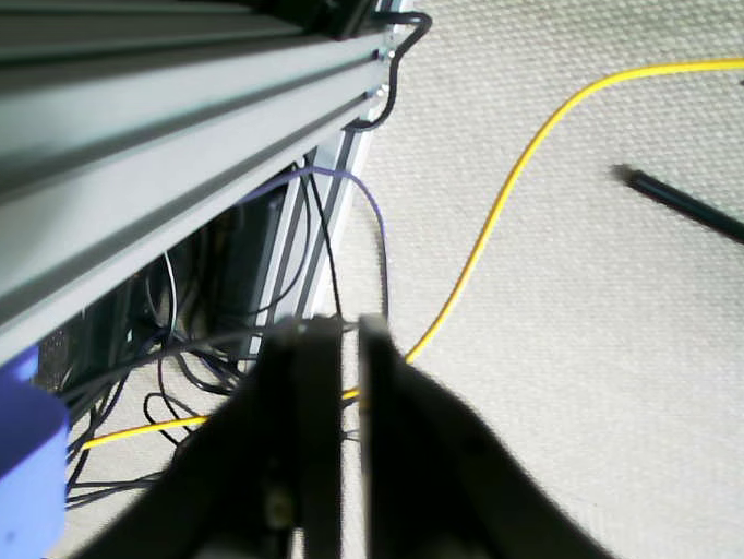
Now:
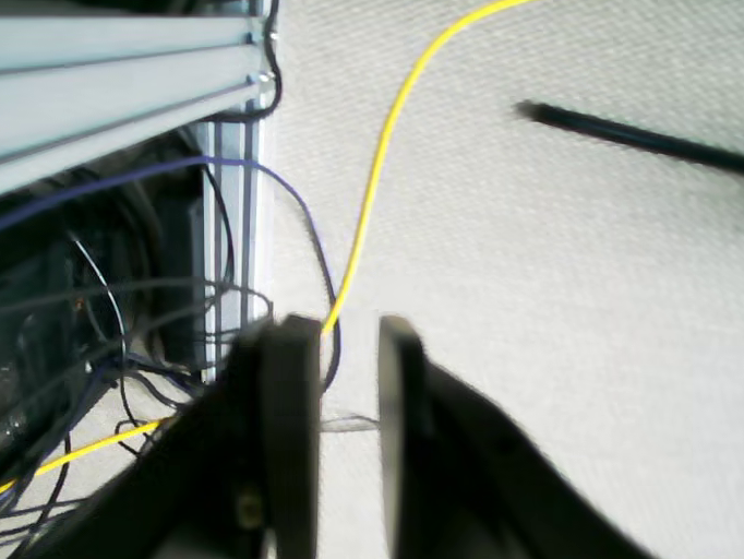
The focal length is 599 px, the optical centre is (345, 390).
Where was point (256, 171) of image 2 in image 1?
[347, 181]
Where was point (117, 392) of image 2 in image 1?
[153, 366]
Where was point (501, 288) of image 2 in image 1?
[553, 338]
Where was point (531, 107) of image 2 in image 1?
[627, 172]
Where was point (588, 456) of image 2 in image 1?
[594, 511]
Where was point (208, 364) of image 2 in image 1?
[249, 356]
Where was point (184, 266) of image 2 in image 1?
[252, 256]
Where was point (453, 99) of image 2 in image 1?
[554, 149]
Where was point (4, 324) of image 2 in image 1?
hidden
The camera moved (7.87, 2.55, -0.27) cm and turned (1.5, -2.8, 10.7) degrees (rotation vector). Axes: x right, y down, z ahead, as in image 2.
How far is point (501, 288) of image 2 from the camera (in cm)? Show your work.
Match in image 1: (553, 338)
Lens distortion: small
Corrected for the turn = (553, 338) rotated by (-1.5, 2.8, -10.7) degrees = (573, 312)
Shift in x = 573 - 501 = 72 px
Pixels from centre = 573 - 345 = 228 px
Depth = (focal length * move right - pixels from centre * move ahead) / shift = (599 * 7.87 - 228 * (-0.27)) / 72 = (4714.13 - (-61.56)) / 72 = 4775.69 / 72 = 66.3 cm
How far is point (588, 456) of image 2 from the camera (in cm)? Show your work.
Match in image 1: (594, 511)
Lens distortion: small
Corrected for the turn = (594, 511) rotated by (-1.5, 2.8, -10.7) degrees = (651, 478)
Shift in x = 651 - 588 = 63 px
Pixels from centre = 651 - 345 = 306 px
Depth = (focal length * move right - pixels from centre * move ahead) / shift = (599 * 7.87 - 306 * (-0.27)) / 63 = (4714.13 - (-82.62)) / 63 = 4796.75 / 63 = 76.1 cm
